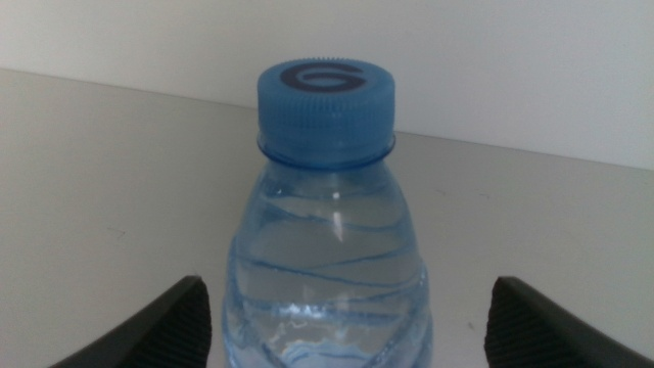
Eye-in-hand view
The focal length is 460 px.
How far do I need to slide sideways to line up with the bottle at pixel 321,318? left by 0.3in
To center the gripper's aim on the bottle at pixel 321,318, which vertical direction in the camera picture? down
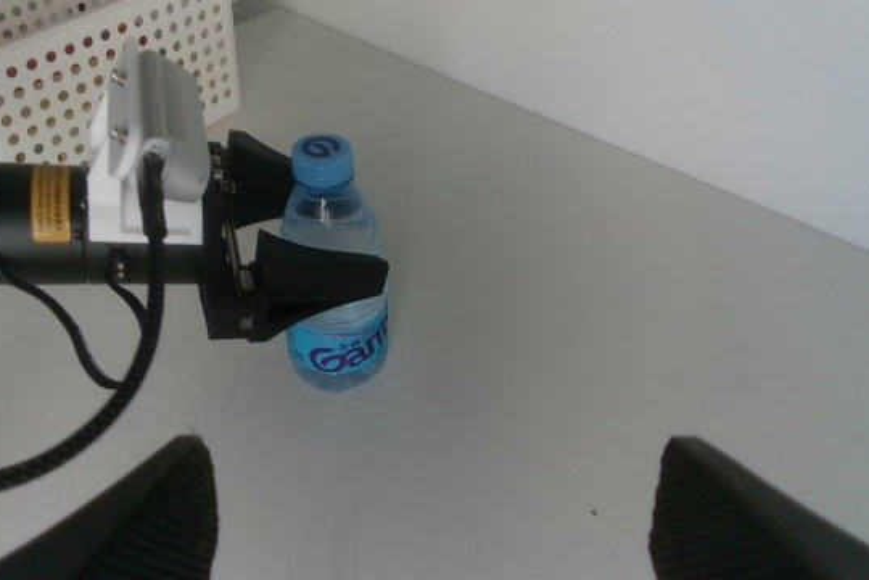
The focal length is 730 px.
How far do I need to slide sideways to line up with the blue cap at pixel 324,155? left by 1.8in
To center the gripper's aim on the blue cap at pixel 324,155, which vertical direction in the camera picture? up
